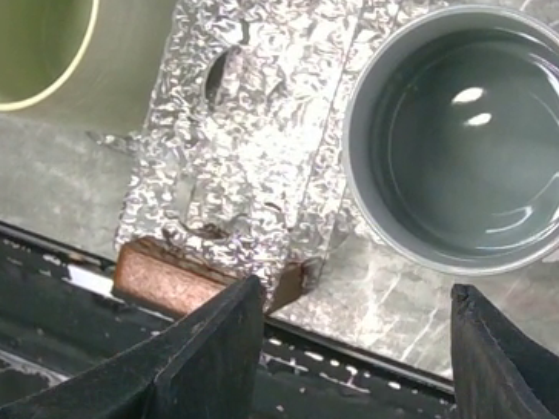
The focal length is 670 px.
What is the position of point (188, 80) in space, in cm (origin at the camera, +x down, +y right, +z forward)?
(-5.2, -3.6, 27.7)

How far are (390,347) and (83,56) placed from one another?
0.617ft

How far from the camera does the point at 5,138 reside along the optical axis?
0.399m

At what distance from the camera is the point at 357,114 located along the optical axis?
0.767 feet

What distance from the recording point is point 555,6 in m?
0.284

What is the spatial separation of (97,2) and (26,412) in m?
0.211

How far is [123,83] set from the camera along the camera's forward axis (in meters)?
0.292

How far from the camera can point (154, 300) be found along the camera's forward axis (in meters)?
0.277

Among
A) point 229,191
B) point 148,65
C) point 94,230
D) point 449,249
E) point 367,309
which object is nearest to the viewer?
point 449,249

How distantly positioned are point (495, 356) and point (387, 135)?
178 millimetres

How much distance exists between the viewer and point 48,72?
358 millimetres

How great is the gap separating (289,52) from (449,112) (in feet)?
0.252

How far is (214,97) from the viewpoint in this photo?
273 millimetres

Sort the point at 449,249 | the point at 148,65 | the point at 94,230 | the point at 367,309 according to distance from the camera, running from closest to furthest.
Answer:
1. the point at 449,249
2. the point at 148,65
3. the point at 367,309
4. the point at 94,230

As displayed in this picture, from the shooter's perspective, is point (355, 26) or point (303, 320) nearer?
point (355, 26)

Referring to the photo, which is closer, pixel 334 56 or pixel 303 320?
pixel 334 56

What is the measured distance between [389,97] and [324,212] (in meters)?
0.078

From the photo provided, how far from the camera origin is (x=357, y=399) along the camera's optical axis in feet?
1.081

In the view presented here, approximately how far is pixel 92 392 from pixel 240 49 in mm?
199

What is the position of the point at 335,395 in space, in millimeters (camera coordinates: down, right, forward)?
(93, 29, 334)

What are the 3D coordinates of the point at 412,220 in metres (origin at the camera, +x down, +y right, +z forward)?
(0.005, 0.058, 0.285)

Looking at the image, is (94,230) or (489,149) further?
(94,230)

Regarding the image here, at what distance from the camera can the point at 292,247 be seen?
273 millimetres
